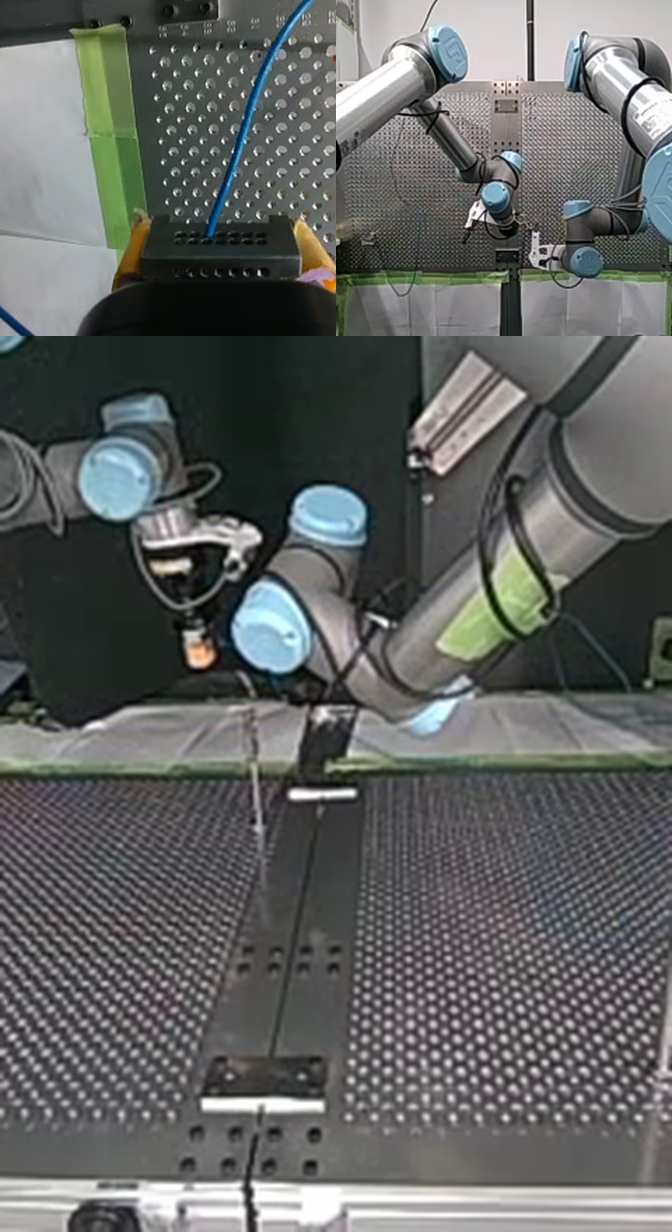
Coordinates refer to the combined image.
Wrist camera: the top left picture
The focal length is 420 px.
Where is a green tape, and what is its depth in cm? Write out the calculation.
Location: (113, 140)
Endpoints: (98, 28), (128, 229)
Span in pixels = sqrt((128 - 98)^2 + (229 - 28)^2) = 203 px
Actual span ≈ 19.2 cm
Distance = focal length * actual span / span in pixels = 420 * 19.2 / 203 = 39.7 cm
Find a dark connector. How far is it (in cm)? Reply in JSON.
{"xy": [220, 242], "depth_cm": 11.4}
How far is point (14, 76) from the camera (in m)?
0.408
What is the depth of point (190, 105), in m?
0.376
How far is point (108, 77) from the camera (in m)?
0.385
